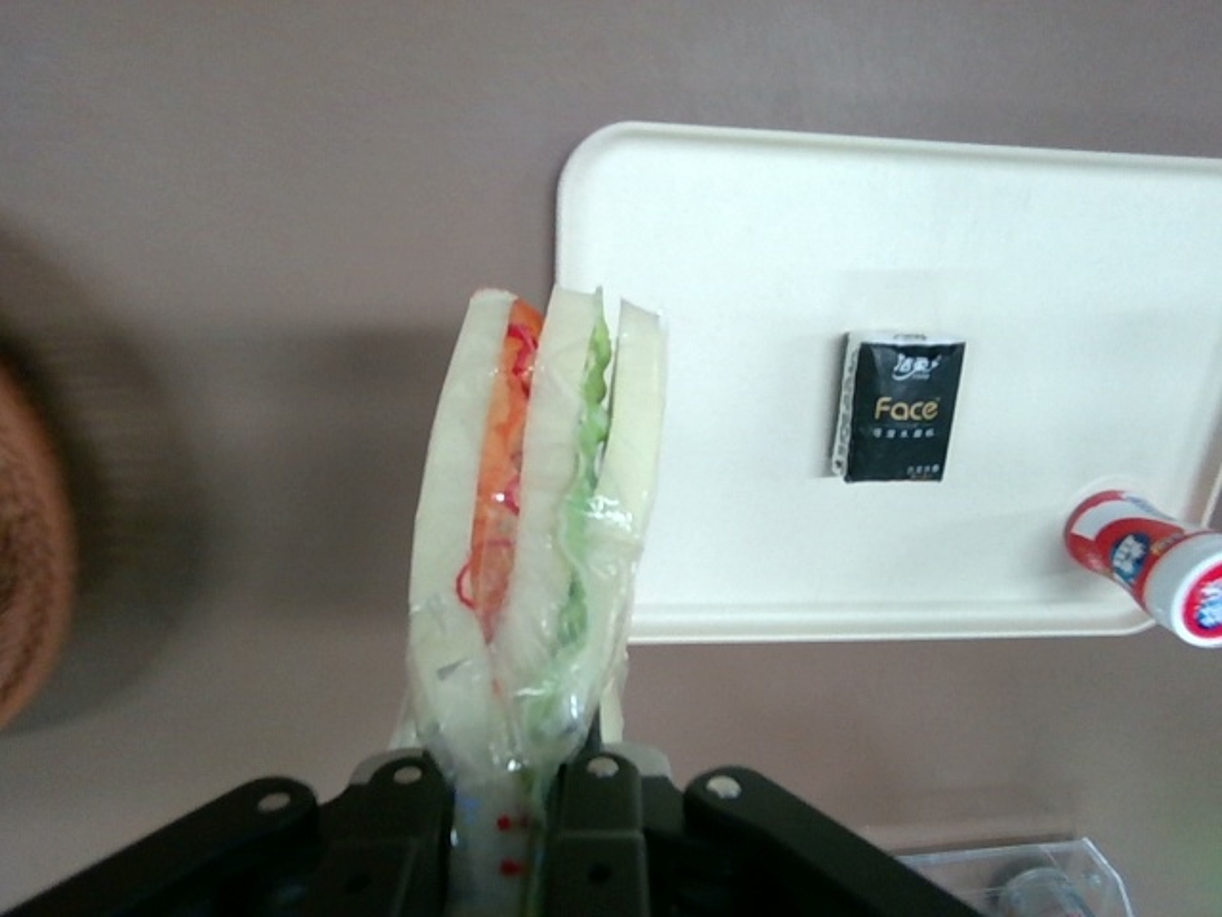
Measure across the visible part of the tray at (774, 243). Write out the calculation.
Actual span ≈ 27.4 cm
Opposite edges: (889, 142), (889, 637)
Apparent span = 637 − 142 = 495 px
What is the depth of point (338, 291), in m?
0.352
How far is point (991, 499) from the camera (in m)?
0.417
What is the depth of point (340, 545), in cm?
39.4
